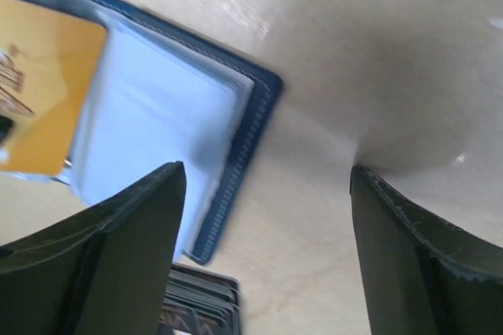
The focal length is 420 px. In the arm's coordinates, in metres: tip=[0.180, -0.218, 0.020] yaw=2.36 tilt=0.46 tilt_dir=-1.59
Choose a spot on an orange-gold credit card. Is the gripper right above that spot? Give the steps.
Orange-gold credit card: pixel (5, 55)
Spot straight below the gripper: (277, 158)
Gap right in the picture ≈ -0.091 m
Gap up in the picture ≈ 0.039 m
Picture right, in the arm's axes = (cos(yaw), sin(yaw)) = (cos(2.36), sin(2.36)) = (-0.710, 0.704)
Picture up, in the arm's axes = (-sin(yaw), cos(yaw)) = (-0.704, -0.710)
Move = gap right × picture right + gap up × picture up = -0.091 × (-0.710, 0.704) + 0.039 × (-0.704, -0.710) = (0.037, -0.092) m
Goal = tip + move = (0.180, -0.218) + (0.037, -0.092) = (0.217, -0.310) m
Distance to move = √(0.037² + (-0.092)²) = 0.099 m
Lined up (within 0.02 m)? 0.099 ≥ 0.02, so no
